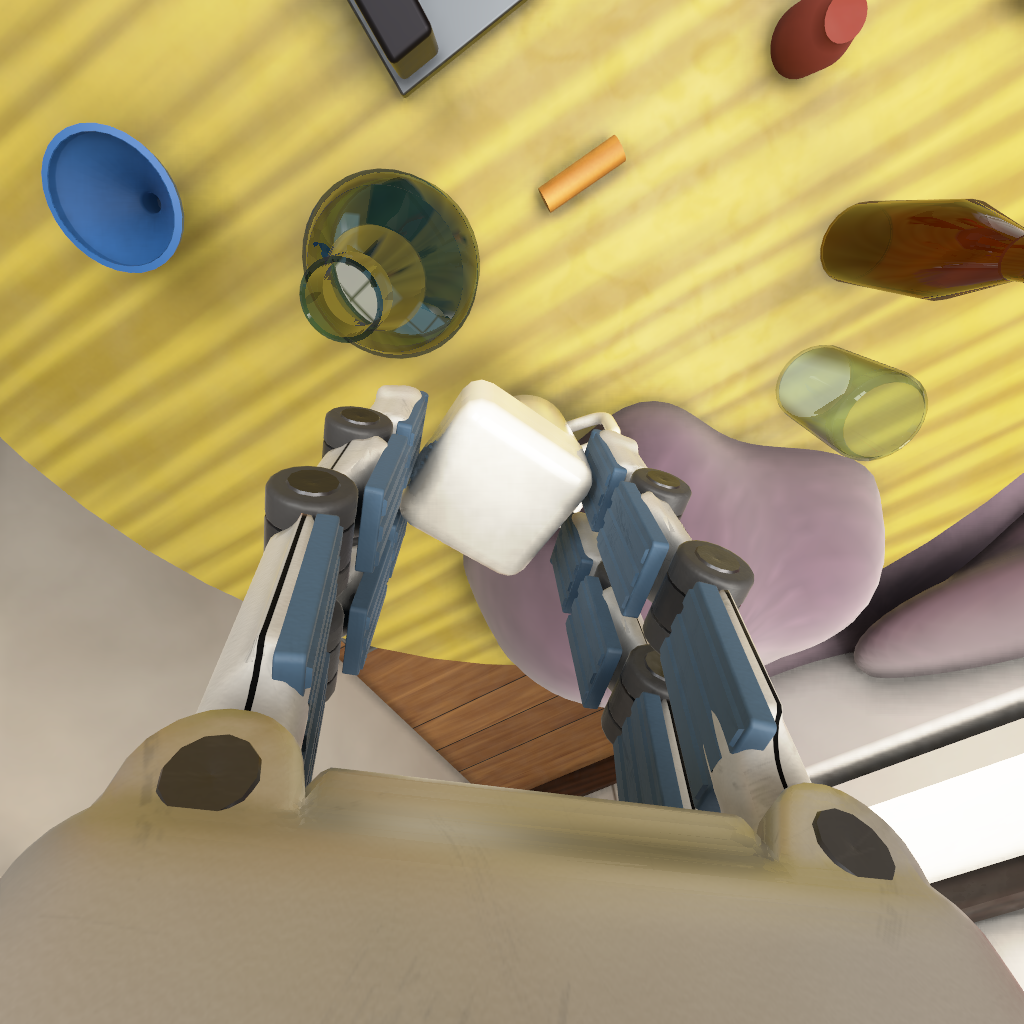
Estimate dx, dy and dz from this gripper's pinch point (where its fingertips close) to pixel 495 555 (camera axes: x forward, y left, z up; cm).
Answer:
(-0.3, 0.0, -1.1)

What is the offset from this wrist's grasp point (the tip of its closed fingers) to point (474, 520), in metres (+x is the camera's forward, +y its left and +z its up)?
(-0.008, 0.005, -0.001)

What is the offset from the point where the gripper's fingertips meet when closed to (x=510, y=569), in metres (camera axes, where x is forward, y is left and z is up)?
(0.000, -0.004, -0.015)

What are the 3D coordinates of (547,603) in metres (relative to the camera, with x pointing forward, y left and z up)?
(0.424, -0.028, -0.071)

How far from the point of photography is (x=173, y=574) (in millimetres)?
1237

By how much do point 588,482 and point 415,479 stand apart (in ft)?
0.144

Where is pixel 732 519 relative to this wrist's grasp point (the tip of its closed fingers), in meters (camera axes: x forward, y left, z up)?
(0.271, -0.174, -0.005)

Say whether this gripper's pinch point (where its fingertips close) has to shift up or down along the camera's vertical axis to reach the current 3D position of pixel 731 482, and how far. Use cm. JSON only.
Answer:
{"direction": "up", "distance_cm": 2.5}

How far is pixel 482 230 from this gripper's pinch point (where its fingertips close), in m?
0.333

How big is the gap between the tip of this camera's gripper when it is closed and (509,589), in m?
0.316

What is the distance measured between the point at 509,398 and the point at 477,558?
43 millimetres

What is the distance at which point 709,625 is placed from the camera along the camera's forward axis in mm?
88

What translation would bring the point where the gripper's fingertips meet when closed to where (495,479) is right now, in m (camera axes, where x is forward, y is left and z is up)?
(-0.014, -0.001, 0.009)

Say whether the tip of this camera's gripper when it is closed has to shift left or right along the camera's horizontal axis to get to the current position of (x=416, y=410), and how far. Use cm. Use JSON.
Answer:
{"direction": "left", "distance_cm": 1.9}

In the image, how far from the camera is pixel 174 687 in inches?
43.56

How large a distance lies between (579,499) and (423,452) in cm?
4.4

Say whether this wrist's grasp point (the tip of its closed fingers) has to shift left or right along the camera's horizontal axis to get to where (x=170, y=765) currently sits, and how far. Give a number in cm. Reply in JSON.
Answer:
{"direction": "left", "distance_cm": 2.4}

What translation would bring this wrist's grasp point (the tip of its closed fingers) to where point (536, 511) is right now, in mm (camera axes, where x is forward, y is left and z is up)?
(-9, -11, 1)

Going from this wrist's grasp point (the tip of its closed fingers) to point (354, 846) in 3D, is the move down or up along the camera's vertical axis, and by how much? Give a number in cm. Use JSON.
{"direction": "down", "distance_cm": 2.5}

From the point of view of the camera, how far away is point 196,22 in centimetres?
34.4
